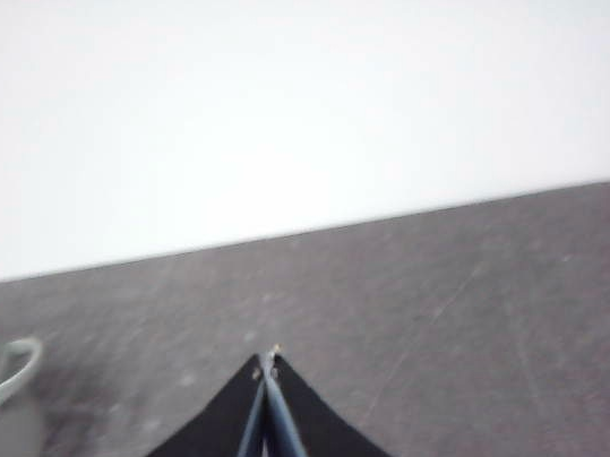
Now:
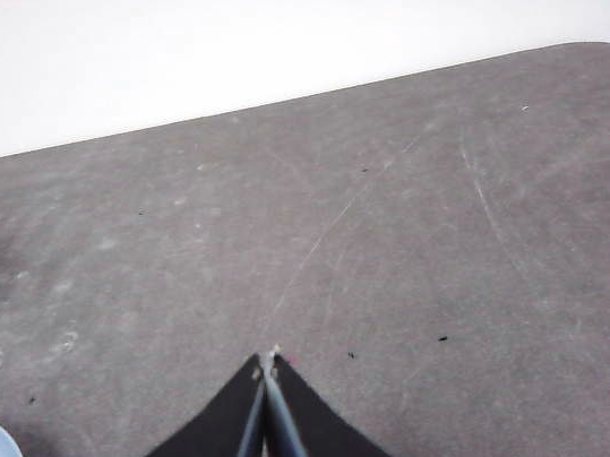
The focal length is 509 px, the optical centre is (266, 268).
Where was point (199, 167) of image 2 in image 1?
[265, 298]
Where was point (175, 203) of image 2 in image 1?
[246, 338]
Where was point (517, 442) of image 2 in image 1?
out of view
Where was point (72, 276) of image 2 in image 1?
[159, 413]
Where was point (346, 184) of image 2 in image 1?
[400, 334]
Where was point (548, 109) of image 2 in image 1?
[589, 262]
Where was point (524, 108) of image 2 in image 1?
[566, 258]
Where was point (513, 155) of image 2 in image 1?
[555, 316]
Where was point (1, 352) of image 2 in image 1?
out of view
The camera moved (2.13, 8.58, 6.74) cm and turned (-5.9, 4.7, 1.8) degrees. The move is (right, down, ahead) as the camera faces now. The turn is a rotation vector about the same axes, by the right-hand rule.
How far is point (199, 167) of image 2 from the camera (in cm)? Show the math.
Same point in image 1: (265, 298)
Lens distortion: small
Corrected for the turn = (265, 298) rotated by (5.9, -4.7, -1.8) degrees = (223, 246)
Shift in y = 246 - 167 = 79 px
Pixels from centre = 246 - 268 = -22 px
Depth = (focal length × move down - pixels from centre × move ahead) / shift = (509 × 8.58 - (-22) × 6.74) / 79 = (4367.22 - (-148.28)) / 79 = 4515.5 / 79 = 57.2 cm
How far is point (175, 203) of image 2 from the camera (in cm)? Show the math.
Same point in image 1: (246, 338)
Lens distortion: small
Corrected for the turn = (246, 338) rotated by (5.9, -4.7, -1.8) degrees = (206, 287)
Shift in y = 287 - 203 = 84 px
Pixels from centre = 287 - 268 = 19 px
Depth = (focal length × move down - pixels from centre × move ahead) / shift = (509 × 8.58 - 19 × 6.74) / 84 = (4367.22 - 128.06) / 84 = 4239.16 / 84 = 50.5 cm
